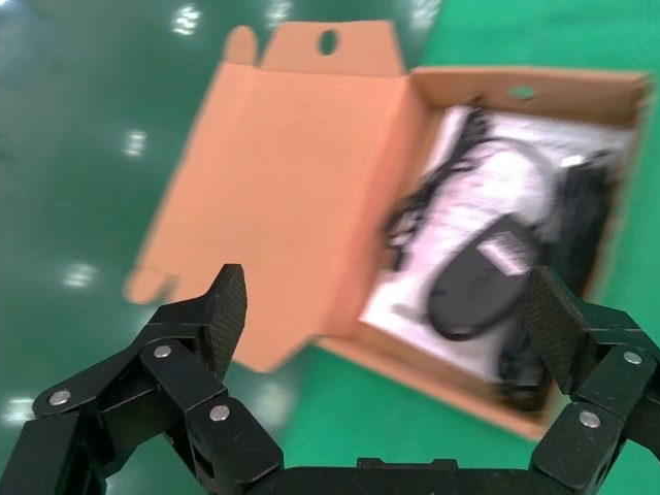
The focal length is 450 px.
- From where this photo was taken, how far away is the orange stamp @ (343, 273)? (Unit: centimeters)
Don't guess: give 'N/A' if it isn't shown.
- N/A
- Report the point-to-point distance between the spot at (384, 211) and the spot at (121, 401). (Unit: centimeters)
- Around 29.7 cm.
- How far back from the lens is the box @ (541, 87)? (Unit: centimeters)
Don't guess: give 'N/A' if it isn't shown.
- Around 30.1 cm.
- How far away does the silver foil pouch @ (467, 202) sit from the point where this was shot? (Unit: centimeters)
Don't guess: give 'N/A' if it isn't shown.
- N/A
